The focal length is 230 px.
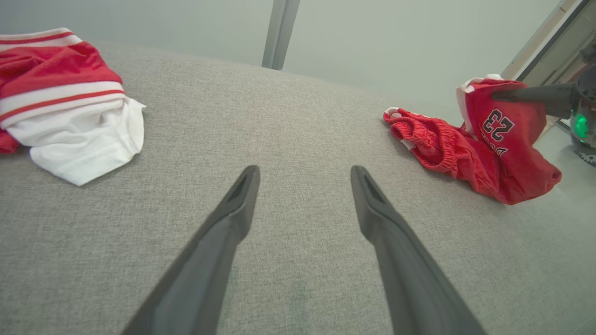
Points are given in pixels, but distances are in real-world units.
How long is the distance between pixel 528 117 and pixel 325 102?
248 mm

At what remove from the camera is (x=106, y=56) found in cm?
28.6

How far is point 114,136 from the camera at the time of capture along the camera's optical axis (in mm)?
173

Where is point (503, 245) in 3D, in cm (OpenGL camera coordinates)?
(23.4, -9.8, -25.1)

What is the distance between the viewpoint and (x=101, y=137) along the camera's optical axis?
16.9 cm

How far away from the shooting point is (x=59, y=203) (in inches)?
5.64

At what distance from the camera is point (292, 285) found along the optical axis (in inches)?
6.16

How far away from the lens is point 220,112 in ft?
0.843

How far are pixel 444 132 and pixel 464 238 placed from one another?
0.127 m

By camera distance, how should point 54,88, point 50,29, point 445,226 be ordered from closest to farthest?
1. point 54,88
2. point 445,226
3. point 50,29

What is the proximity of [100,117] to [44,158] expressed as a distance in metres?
0.050

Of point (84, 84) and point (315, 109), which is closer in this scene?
point (84, 84)

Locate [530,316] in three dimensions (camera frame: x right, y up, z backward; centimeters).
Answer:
(22.8, -15.4, -20.7)

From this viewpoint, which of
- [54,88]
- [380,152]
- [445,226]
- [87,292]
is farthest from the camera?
[380,152]

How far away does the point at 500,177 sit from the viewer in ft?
0.937

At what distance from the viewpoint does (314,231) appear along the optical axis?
0.186 meters

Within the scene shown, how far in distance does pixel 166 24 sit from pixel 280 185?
62.0cm

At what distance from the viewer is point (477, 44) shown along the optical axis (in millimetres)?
846

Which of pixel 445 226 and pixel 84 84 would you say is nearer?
pixel 84 84

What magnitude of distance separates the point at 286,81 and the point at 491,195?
0.342 m

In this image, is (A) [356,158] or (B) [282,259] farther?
(A) [356,158]

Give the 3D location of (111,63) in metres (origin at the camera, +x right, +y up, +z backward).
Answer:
(-0.231, 0.119, -0.272)

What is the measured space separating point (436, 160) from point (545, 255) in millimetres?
179
